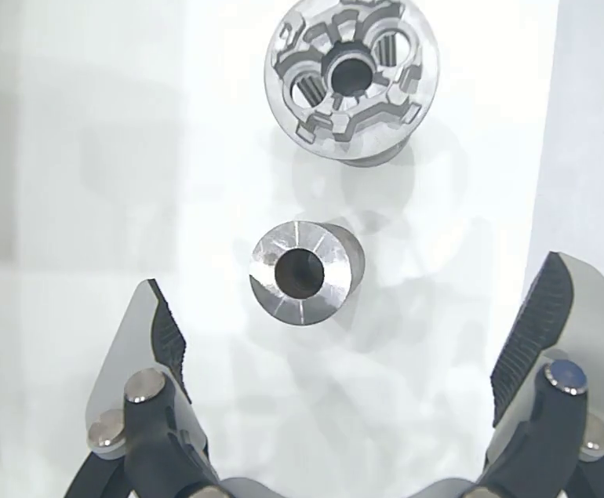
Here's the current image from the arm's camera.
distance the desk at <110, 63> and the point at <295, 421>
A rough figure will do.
21 centimetres
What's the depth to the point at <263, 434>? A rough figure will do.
20 centimetres
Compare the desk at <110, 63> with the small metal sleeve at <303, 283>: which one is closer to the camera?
the small metal sleeve
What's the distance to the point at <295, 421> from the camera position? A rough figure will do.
20 centimetres
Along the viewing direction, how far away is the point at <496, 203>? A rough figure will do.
17 centimetres
